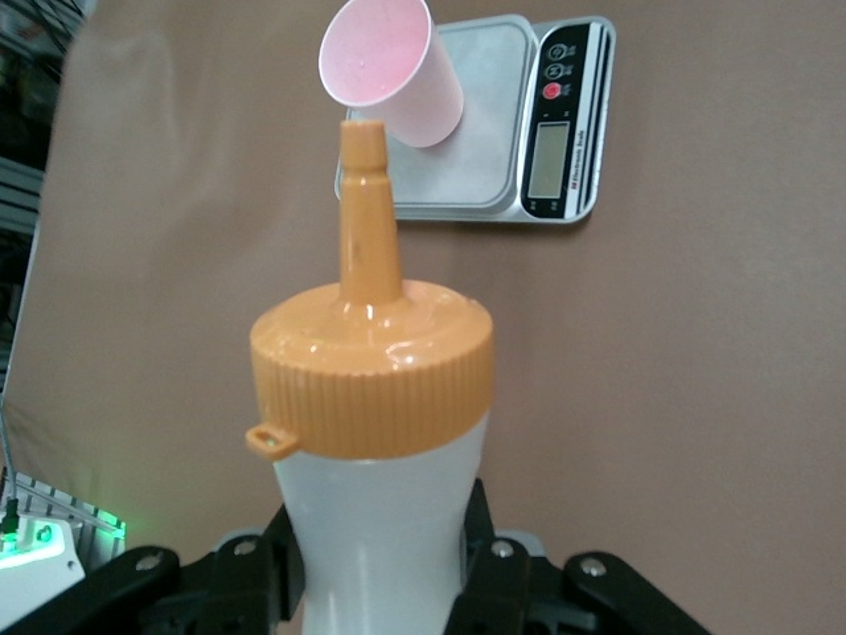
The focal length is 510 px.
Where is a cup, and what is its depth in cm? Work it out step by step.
Location: (391, 66)
Opposite edges: (320, 74), (456, 74)
Span in pixels = 456 - 320 = 136 px
Real span ≈ 8.6 cm
Distance from the camera = focal length × real span / span in pixels = 510 × 8.6 / 136 = 32.2 cm
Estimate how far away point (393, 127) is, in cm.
33.1
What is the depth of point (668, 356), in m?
0.323
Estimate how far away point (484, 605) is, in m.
0.091
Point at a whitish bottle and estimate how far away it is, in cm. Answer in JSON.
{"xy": [377, 531], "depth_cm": 10.3}
